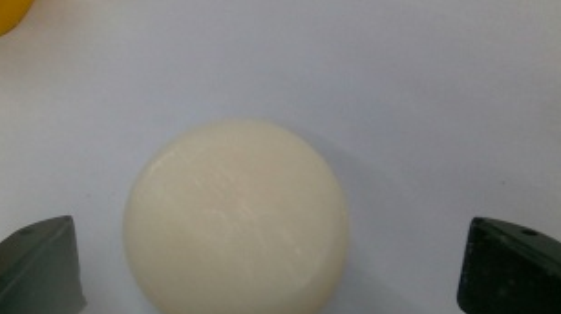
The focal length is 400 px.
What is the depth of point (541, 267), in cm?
7.0
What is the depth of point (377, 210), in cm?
14.3
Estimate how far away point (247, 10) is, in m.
0.18
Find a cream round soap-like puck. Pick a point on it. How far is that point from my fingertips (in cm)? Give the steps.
Where the fingertips would meet: pixel (262, 227), depth: about 11.2 cm
Cream round soap-like puck: pixel (236, 229), depth: about 10.8 cm
Ahead = object depth - fingertip depth = 10.8 - 11.2 = -0.4 cm
Right of the fingertips: about -0.7 cm
Down from the fingertips: about 0.0 cm
Straight-line distance = sqrt(ahead^2 + right^2 + down^2) = sqrt((-0.4)^2 + (-0.7)^2 + 0.0^2) = 0.8 cm
